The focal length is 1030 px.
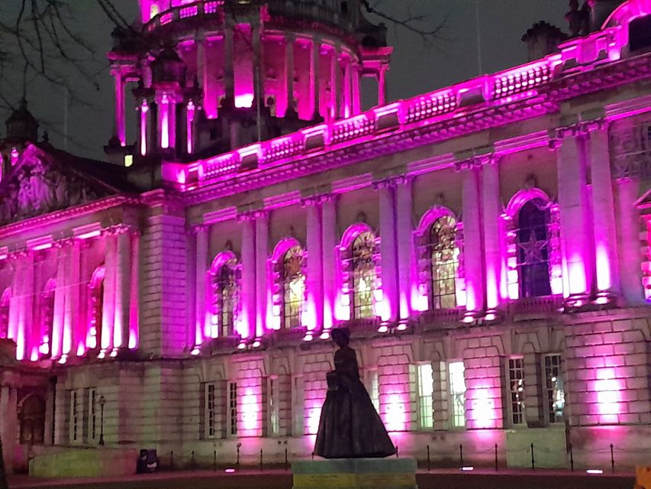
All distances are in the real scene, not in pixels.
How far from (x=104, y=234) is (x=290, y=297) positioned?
10.9m

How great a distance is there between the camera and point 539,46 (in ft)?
139

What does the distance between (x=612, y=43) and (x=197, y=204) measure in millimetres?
22766

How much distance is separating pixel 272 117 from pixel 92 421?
20.4 m

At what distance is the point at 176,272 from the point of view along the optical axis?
49.9 m

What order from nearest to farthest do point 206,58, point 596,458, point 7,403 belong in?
point 596,458
point 7,403
point 206,58

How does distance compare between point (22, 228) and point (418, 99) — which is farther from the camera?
point (22, 228)

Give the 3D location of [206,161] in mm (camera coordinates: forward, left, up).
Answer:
(50750, 5894, 4099)

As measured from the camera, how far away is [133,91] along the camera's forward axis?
52500 millimetres

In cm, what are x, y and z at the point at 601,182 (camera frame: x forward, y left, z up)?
(3497, -940, 212)

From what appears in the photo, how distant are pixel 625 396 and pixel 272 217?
20.1 metres

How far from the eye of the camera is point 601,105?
35281mm

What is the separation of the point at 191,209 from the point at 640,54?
80.1 ft

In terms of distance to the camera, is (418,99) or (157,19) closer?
(418,99)

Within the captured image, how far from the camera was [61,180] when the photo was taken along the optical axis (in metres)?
53.4

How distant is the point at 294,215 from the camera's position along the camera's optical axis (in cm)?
4678

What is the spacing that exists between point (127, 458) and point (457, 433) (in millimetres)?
14123

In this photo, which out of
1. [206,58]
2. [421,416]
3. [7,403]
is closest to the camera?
[421,416]

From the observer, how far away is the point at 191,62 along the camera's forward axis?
63.2 metres

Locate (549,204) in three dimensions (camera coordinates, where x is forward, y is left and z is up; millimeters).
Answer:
(37406, -8187, 1462)

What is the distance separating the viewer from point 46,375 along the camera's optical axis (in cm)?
5175

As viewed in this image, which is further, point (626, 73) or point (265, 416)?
point (265, 416)

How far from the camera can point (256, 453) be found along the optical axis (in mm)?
45156
